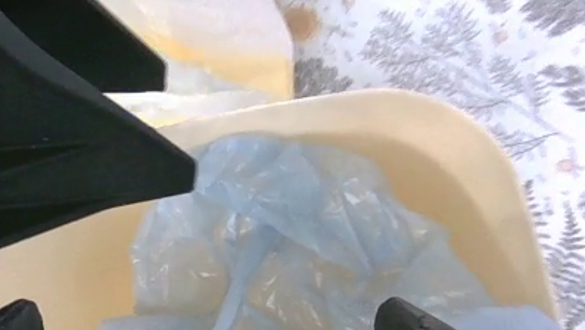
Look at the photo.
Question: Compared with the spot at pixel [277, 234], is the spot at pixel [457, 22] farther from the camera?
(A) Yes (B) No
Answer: (A)

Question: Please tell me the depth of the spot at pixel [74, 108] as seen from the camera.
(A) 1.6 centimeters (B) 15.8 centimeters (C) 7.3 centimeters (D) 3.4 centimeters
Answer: (B)

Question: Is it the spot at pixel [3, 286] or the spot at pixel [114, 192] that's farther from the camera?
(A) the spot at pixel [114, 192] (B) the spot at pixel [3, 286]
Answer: (B)

